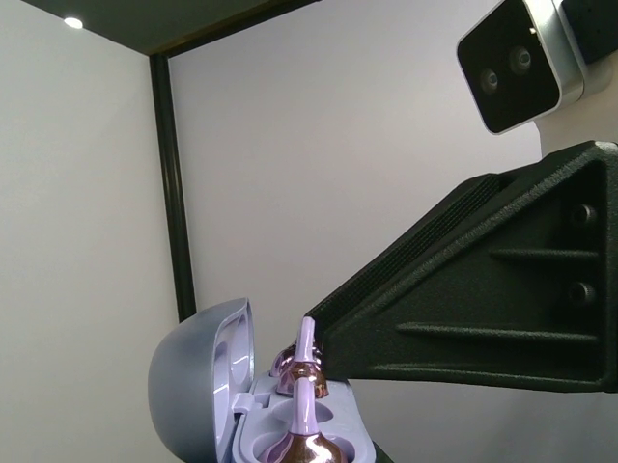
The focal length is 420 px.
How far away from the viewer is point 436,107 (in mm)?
688

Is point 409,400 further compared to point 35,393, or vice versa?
point 409,400

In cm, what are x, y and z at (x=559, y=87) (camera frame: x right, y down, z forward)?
(8.2, -4.7, 13.9)

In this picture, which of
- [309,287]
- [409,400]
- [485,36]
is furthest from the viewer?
[309,287]

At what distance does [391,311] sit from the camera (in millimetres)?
118

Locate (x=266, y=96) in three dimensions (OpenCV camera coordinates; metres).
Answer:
(-0.084, -0.263, 0.820)

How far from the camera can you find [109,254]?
76.2 cm

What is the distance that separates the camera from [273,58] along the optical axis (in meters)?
0.81

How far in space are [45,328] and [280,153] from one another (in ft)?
1.63

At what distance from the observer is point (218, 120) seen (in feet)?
2.85

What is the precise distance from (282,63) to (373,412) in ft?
2.20

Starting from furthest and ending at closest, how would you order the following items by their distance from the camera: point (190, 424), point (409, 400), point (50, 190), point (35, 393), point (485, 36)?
1. point (409, 400)
2. point (50, 190)
3. point (35, 393)
4. point (485, 36)
5. point (190, 424)

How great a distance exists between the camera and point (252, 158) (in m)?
0.84

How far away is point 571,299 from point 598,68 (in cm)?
7.6

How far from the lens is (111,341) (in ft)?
2.45

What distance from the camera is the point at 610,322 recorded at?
0.11 m

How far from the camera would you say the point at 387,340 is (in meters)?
0.12

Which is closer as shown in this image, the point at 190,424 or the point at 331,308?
the point at 190,424

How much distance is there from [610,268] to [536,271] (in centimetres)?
1.8

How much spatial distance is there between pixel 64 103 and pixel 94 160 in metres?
0.10

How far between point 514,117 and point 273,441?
0.14 m

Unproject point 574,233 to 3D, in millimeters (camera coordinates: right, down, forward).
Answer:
(74, 1, 119)

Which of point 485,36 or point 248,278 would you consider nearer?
point 485,36
